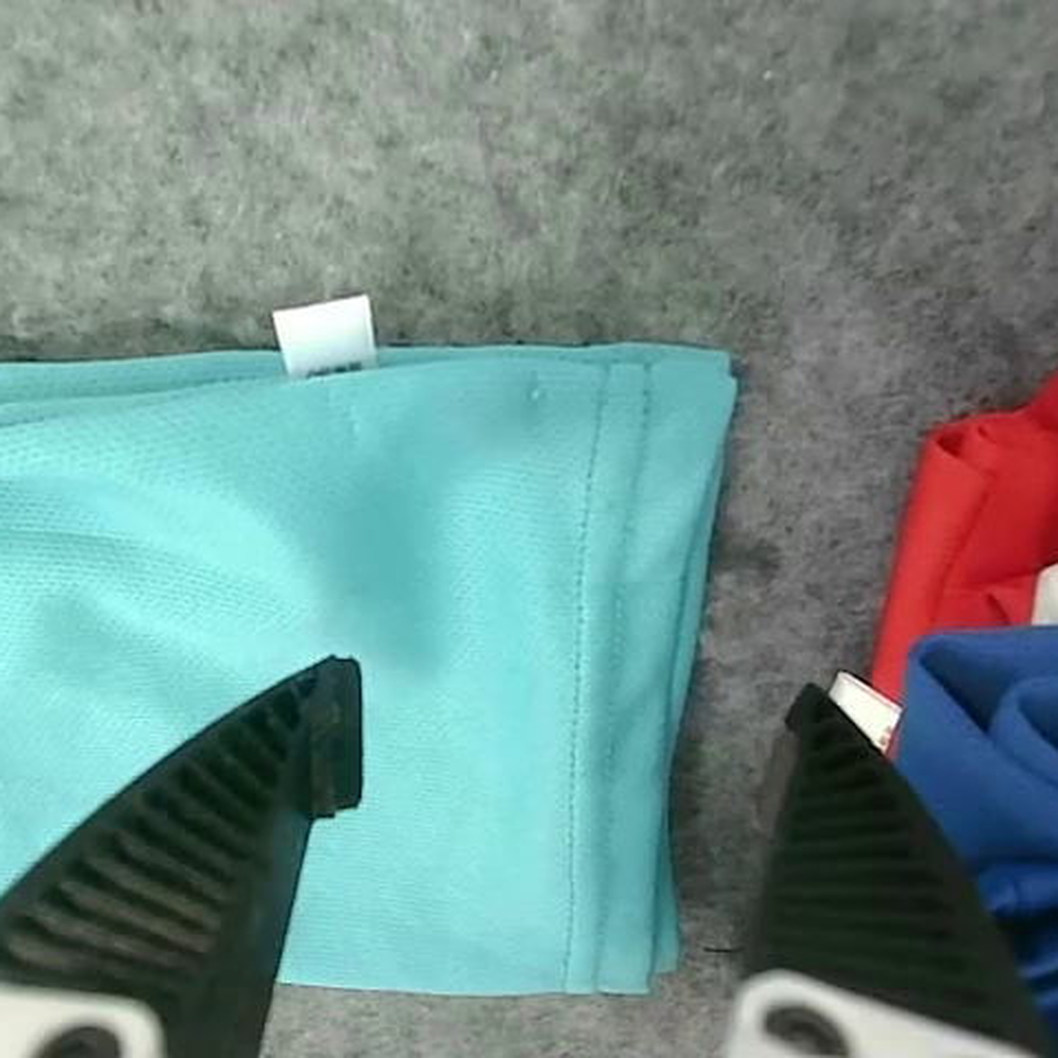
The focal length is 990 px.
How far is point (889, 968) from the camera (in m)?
0.081
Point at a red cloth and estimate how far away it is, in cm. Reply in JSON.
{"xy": [988, 519], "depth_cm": 15.9}
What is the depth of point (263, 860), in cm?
9.6
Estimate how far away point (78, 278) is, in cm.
16.2
